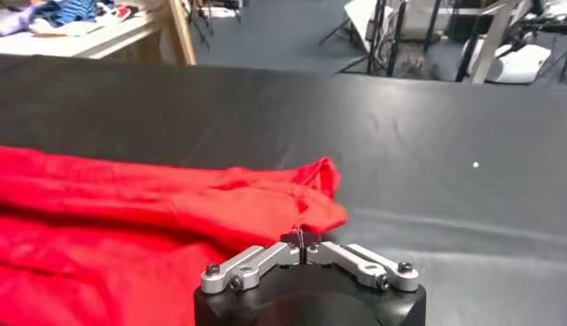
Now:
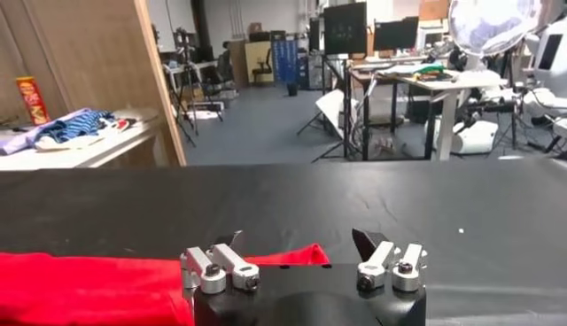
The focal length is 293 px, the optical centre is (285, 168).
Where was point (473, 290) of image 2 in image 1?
[473, 227]
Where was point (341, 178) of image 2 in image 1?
[355, 93]
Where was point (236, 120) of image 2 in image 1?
[255, 21]
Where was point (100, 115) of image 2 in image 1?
[98, 0]
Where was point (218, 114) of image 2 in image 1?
[235, 13]
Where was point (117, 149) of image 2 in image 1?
[118, 40]
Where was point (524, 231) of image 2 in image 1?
[548, 173]
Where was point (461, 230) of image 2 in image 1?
[474, 164]
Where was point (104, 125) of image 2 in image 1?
[102, 11]
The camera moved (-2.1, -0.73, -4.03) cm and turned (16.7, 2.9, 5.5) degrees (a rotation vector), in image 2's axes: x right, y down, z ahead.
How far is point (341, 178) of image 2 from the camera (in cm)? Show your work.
Match in image 1: (355, 93)
Lens distortion: small
With the camera's turn undone = (355, 93) rotated by (-16.7, -2.9, -5.5) degrees = (334, 175)
Disparity in x = 334 - 341 = -7 px, too small to triangulate
Estimated depth ≈ 56.8 cm
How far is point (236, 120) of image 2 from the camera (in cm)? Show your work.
Match in image 1: (255, 21)
Lens distortion: small
With the camera's turn undone = (255, 21) rotated by (-16.7, -2.9, -5.5) degrees = (234, 120)
Disparity in x = 234 - 236 = -2 px, too small to triangulate
Estimated depth ≈ 434.4 cm
